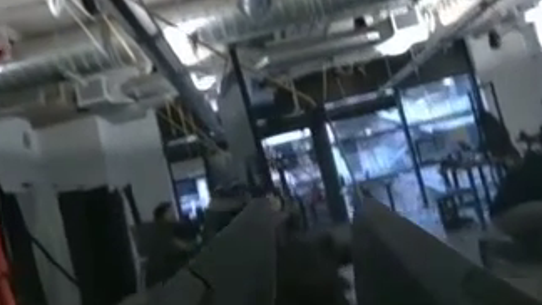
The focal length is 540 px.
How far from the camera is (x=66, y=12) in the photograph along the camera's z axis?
386.7 centimetres

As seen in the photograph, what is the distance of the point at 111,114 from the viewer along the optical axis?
5268 millimetres

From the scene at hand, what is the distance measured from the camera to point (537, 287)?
147.13 inches

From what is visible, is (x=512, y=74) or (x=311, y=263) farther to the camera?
(x=512, y=74)

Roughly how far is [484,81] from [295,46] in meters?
1.710

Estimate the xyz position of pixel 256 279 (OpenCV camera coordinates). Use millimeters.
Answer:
(-2, 17, 74)

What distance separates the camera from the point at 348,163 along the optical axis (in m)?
4.851

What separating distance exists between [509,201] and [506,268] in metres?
0.555

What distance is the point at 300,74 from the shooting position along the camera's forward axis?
5045mm

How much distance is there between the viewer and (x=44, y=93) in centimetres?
480.4

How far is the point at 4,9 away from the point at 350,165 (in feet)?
9.895

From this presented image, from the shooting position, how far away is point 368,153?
484.3 cm

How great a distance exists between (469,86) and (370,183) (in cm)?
122.7

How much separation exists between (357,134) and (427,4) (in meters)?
1.295

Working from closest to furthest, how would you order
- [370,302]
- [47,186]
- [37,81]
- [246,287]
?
[246,287] < [370,302] < [37,81] < [47,186]

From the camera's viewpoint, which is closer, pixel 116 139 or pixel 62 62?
pixel 62 62

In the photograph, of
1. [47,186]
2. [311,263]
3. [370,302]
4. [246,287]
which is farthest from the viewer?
[47,186]

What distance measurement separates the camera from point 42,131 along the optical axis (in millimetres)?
5158

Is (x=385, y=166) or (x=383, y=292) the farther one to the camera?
(x=385, y=166)

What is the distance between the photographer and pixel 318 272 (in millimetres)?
658

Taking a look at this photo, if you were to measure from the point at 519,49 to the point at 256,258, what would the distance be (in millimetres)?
5220

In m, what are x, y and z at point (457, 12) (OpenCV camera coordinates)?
(1.705, -1.279, 4.916)

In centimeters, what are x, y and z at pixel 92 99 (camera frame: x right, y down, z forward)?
(-158.4, -47.0, 478.8)
